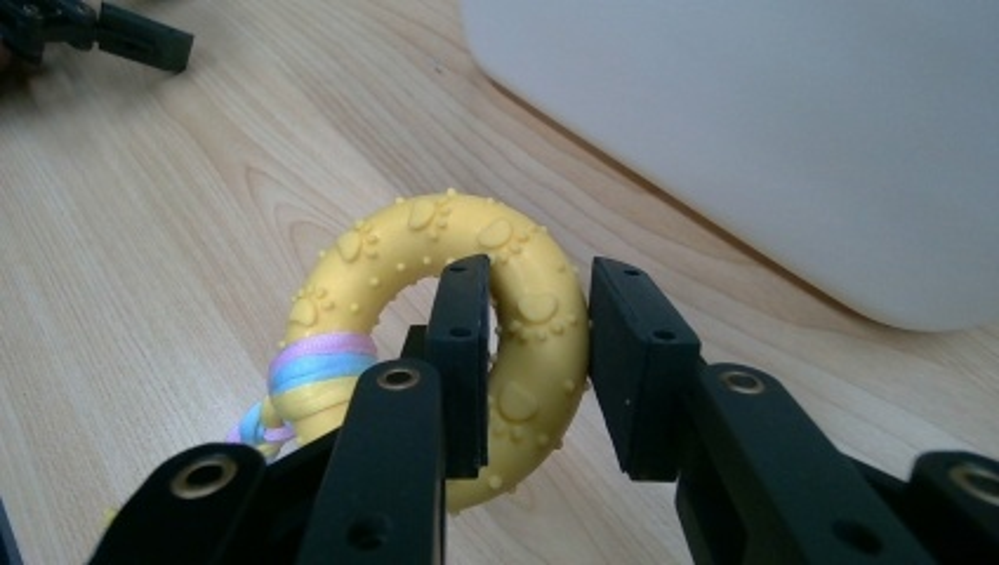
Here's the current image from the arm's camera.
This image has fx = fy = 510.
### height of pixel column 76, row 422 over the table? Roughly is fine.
0 in

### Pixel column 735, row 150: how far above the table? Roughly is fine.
2 in

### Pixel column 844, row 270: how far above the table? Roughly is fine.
1 in

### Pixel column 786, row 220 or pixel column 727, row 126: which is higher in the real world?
pixel column 727, row 126

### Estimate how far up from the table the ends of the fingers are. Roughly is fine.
3 in

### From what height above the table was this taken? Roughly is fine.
7 in

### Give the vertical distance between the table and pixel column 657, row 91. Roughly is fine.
2 in

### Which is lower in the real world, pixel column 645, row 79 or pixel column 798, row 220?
pixel column 798, row 220

